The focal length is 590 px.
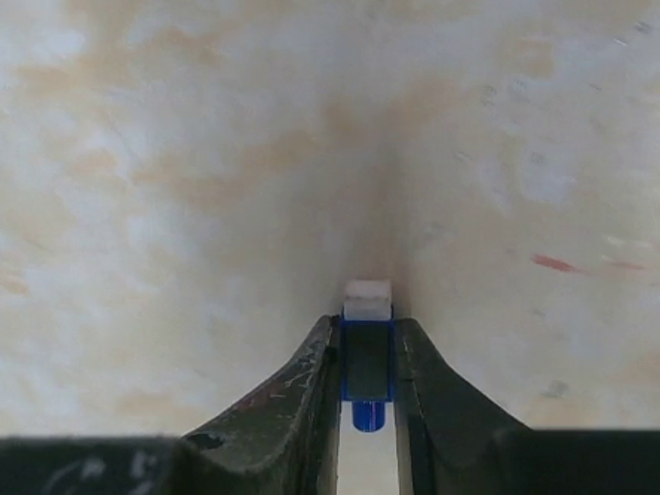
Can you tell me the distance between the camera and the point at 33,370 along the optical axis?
0.178m

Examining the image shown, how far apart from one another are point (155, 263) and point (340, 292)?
50 millimetres

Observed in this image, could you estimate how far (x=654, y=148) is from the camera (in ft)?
0.410

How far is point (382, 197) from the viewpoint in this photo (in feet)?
0.464

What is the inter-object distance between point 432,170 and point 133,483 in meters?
0.114

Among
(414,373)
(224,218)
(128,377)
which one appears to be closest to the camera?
(414,373)

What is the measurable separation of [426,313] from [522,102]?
0.186ft

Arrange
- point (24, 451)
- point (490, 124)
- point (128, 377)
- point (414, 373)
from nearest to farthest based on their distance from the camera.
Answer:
point (24, 451) < point (414, 373) < point (490, 124) < point (128, 377)

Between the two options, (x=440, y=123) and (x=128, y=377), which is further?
(x=128, y=377)

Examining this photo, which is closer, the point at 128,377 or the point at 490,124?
the point at 490,124

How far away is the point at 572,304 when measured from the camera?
14.0 cm

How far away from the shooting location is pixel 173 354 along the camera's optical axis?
0.548 ft

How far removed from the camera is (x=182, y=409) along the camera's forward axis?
17.2 cm

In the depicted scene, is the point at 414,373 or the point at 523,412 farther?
the point at 523,412

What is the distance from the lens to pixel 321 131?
140 mm

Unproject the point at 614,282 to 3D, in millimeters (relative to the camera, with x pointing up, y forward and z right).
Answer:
(-9, 136, 69)

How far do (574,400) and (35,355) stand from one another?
152 mm

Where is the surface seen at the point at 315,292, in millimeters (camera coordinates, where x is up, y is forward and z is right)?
(-12, 153, -4)

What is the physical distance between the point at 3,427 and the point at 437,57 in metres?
0.168

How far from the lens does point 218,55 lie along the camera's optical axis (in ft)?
0.456

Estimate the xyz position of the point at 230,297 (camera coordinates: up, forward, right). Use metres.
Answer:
(-0.013, 0.158, -0.026)

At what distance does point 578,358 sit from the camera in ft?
0.472
